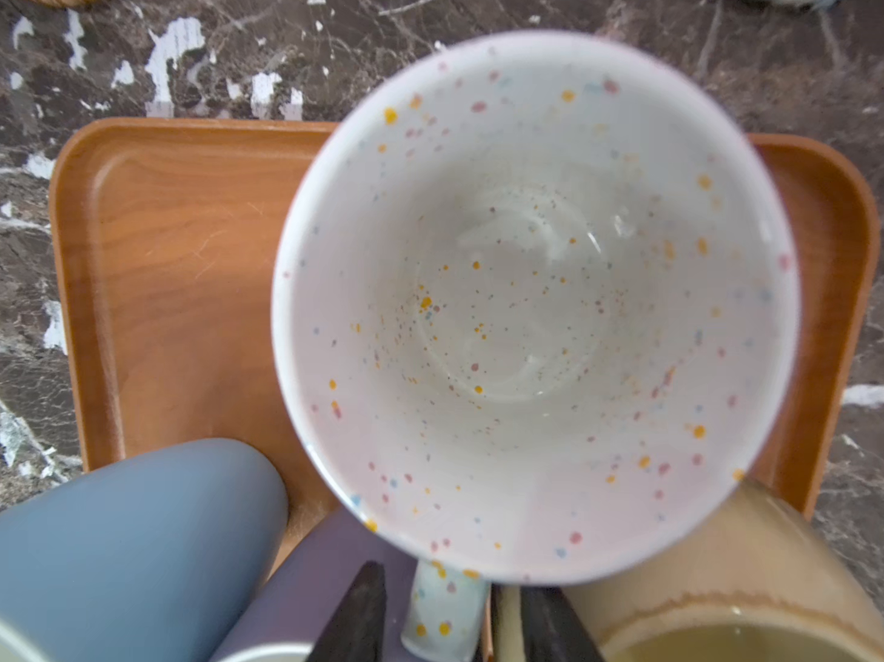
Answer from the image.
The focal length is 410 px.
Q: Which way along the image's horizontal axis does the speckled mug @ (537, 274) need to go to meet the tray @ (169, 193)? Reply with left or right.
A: Left.
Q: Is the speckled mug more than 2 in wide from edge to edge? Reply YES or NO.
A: YES.
